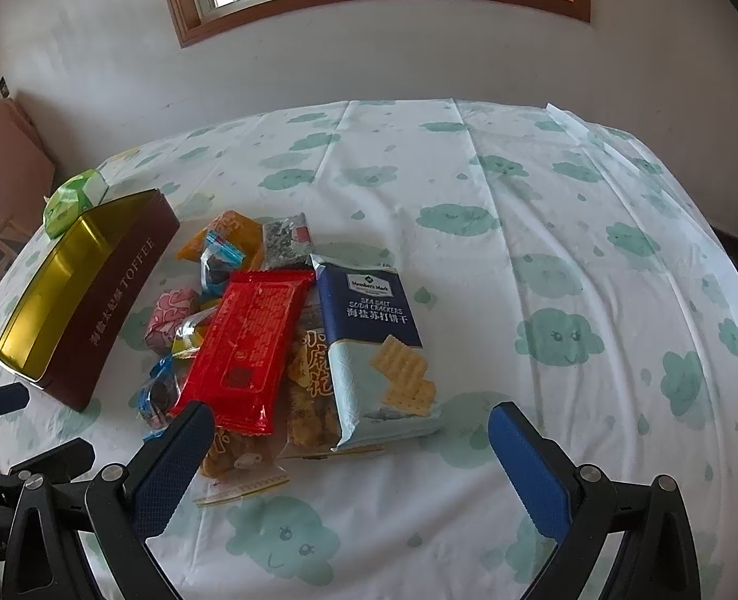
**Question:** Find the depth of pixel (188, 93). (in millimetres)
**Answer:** I'd say 1047 mm.

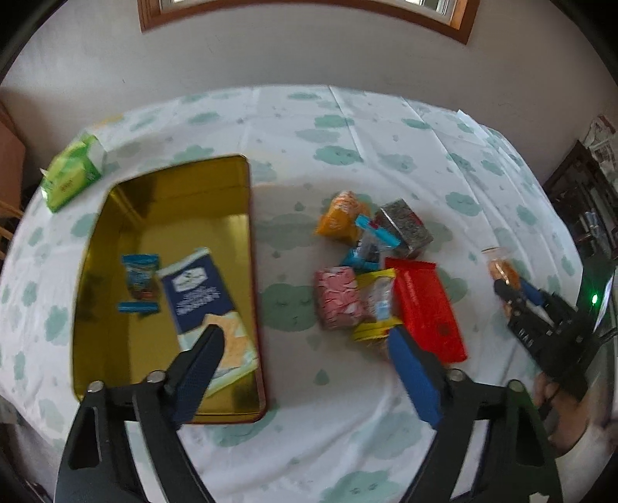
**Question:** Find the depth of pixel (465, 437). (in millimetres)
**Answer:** I'd say 39 mm.

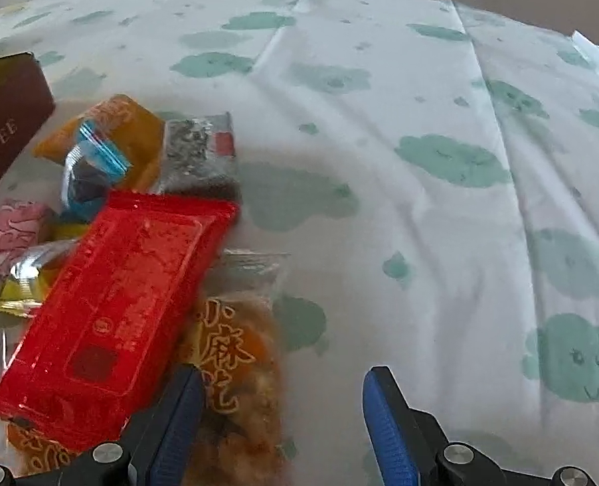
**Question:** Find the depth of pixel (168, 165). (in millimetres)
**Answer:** I'd say 179 mm.

